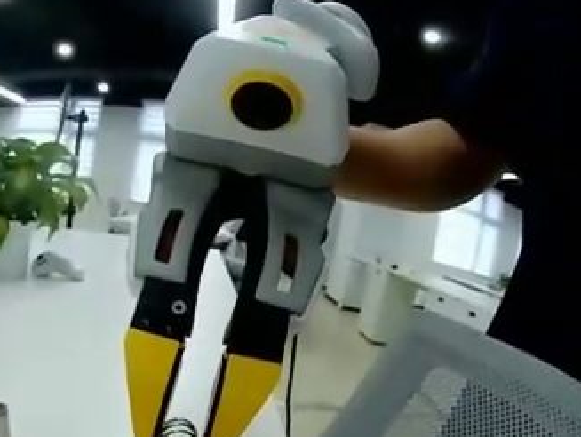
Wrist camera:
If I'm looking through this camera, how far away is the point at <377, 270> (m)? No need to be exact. about 3.86 metres
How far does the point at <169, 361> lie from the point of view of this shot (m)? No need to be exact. about 0.12 metres
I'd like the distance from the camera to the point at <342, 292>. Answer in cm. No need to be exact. about 468 centimetres
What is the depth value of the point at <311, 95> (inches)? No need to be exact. about 5 inches
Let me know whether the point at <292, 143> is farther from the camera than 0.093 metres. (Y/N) Y
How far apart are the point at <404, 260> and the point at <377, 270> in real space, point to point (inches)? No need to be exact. about 40 inches
